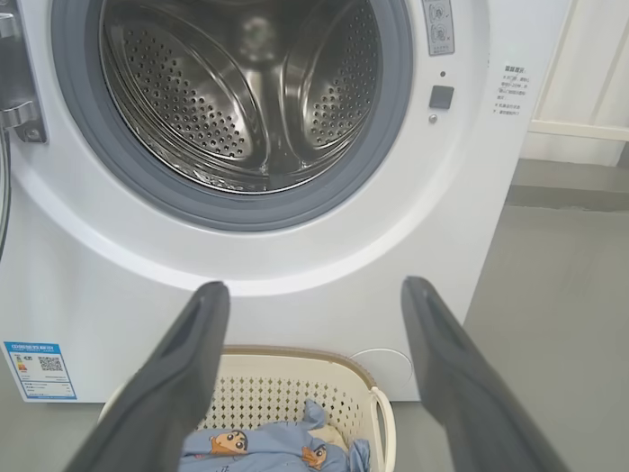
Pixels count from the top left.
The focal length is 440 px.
Question: What's the z-distance of point (539, 385) from the camera?
A: 982 millimeters
B: 701 millimeters
C: 357 millimeters
D: 500 millimeters
Answer: B

Question: For this image, determine the depth of point (315, 162).
A: 1391 millimeters
B: 838 millimeters
C: 304 millimeters
D: 505 millimeters
Answer: D

Question: What is the true 3D distance from point (280, 249) to point (325, 462)?
A: 238 millimeters
B: 372 millimeters
Answer: A

Question: Please determine how far apart point (548, 15) and point (539, 385) are.
A: 258 millimeters
B: 118 millimeters
C: 564 millimeters
D: 54 millimeters
Answer: C

Question: Tell me the distance between the camera and point (325, 462).
A: 330 millimeters
B: 498 millimeters
Answer: B

Question: Point (609, 126): less than 700 millimeters from camera?
A: No
B: Yes
Answer: A

Question: What's the camera depth reading for point (280, 249)?
A: 508 millimeters
B: 810 millimeters
Answer: A

